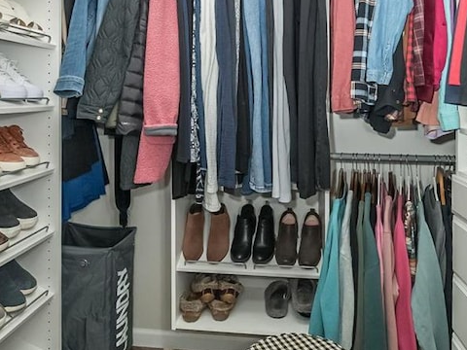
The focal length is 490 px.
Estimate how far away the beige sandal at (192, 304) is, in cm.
208.6
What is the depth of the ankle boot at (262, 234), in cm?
210.2
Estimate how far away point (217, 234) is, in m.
2.15
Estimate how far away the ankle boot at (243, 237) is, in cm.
212.9
